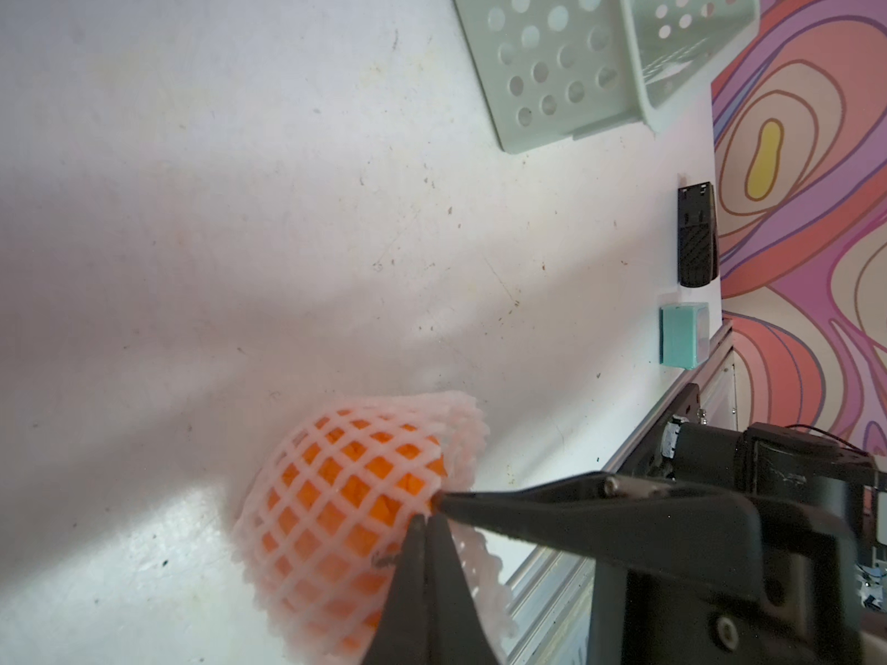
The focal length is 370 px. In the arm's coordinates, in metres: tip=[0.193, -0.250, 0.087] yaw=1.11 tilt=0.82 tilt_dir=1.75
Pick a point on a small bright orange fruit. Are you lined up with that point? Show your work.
Small bright orange fruit: pixel (361, 499)
Where the gripper would land if it went straight down: (397, 517)
Error right in the picture ≈ -0.007 m
Error up in the picture ≈ 0.004 m
Picture right, in the arm's axes = (cos(yaw), sin(yaw)) = (cos(1.11), sin(1.11)) = (0.445, 0.896)
Picture up, in the arm's axes = (-sin(yaw), cos(yaw)) = (-0.896, 0.445)
Move = error right × picture right + error up × picture up = -0.007 × (0.445, 0.896) + 0.004 × (-0.896, 0.445) = (-0.007, -0.004) m
Target = tip + move = (0.193, -0.250) + (-0.007, -0.004) = (0.186, -0.254) m
Length of the move = √((-0.007)² + (-0.004)²) = 0.008 m
Lined up (within 0.02 m)? 0.008 < 0.02, so yes
